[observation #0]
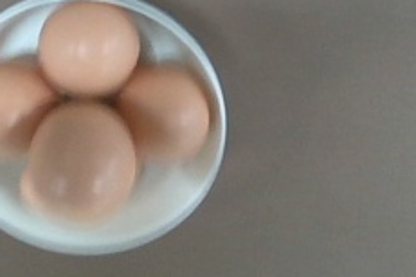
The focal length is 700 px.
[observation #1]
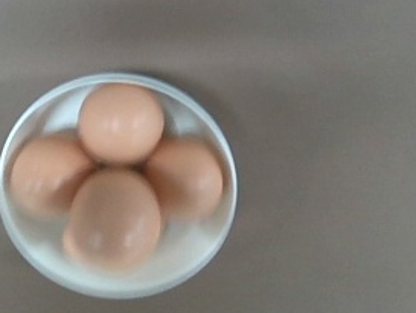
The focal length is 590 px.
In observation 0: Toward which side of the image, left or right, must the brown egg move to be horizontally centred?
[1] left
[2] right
[2]
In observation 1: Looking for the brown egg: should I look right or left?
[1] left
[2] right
[1]
